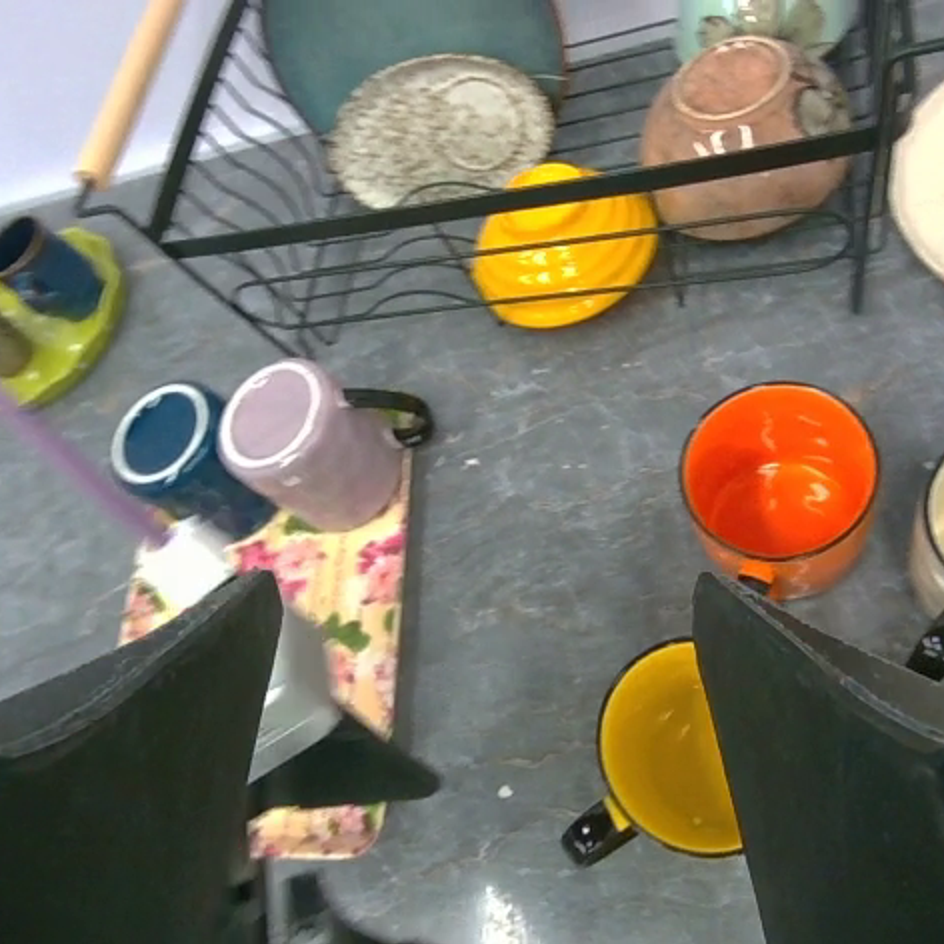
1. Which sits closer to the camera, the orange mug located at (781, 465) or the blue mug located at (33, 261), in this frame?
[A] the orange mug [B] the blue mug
[A]
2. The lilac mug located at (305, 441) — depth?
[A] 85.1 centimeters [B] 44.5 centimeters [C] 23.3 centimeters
[B]
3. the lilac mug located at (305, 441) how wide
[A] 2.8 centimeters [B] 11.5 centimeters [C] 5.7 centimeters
[B]
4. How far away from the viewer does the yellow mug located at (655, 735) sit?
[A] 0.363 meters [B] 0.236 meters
[A]
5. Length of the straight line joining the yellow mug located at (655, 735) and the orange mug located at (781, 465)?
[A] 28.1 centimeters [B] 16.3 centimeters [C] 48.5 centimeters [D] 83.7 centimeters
[B]
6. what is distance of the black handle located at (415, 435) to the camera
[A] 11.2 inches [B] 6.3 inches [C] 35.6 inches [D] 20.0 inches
[D]
